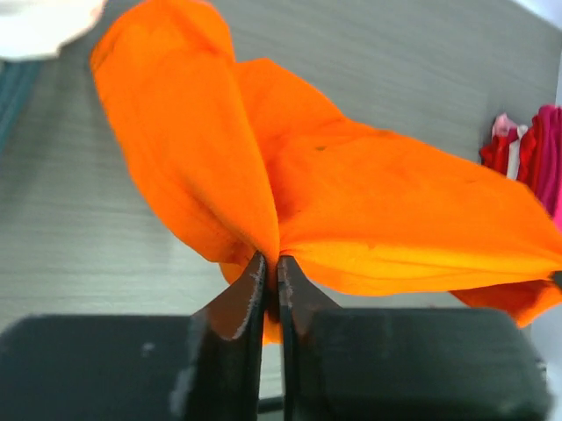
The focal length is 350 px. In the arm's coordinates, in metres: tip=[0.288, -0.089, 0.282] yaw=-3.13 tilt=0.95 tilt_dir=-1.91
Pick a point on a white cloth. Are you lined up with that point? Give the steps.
White cloth: pixel (36, 26)
Going straight down, the gripper lands at: (170, 226)
Offset right in the image ≈ -0.110 m
Offset up in the image ≈ 0.150 m
Image right, in the arm's axes = (cos(yaw), sin(yaw)) = (cos(-3.13), sin(-3.13)) = (-1.000, -0.012)
Image up, in the arm's axes = (-sin(yaw), cos(yaw)) = (0.012, -1.000)
Move = offset right × image right + offset up × image up = -0.110 × (-1.000, -0.012) + 0.150 × (0.012, -1.000) = (0.112, -0.149) m
Goal = tip + move = (0.288, -0.089) + (0.112, -0.149) = (0.400, -0.238) m
Length of the move = √(0.112² + (-0.149)²) = 0.186 m
Lined up (within 0.02 m)? 0.186 ≥ 0.02, so no
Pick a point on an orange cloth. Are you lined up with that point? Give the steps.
Orange cloth: pixel (241, 193)
Going straight down, the gripper lands at: (170, 226)
Offset right in the image ≈ -0.004 m
Offset up in the image ≈ 0.027 m
Image right, in the arm's axes = (cos(yaw), sin(yaw)) = (cos(-3.13), sin(-3.13)) = (-1.000, -0.012)
Image up, in the arm's axes = (-sin(yaw), cos(yaw)) = (0.012, -1.000)
Move = offset right × image right + offset up × image up = -0.004 × (-1.000, -0.012) + 0.027 × (0.012, -1.000) = (0.004, -0.027) m
Goal = tip + move = (0.288, -0.089) + (0.004, -0.027) = (0.292, -0.116) m
Length of the move = √(0.004² + (-0.027)²) = 0.027 m
Lined up (within 0.02 m)? 0.027 ≥ 0.02, so no
